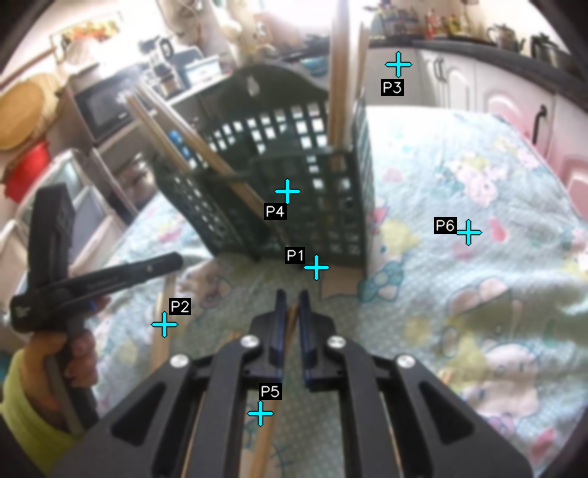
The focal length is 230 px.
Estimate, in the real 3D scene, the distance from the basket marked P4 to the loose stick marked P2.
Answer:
~18 centimeters
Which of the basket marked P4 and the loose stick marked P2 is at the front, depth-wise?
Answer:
The basket is in front.
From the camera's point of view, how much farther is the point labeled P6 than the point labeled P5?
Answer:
4 centimeters.
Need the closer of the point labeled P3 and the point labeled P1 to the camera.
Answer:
The point labeled P1 is closer to the camera.
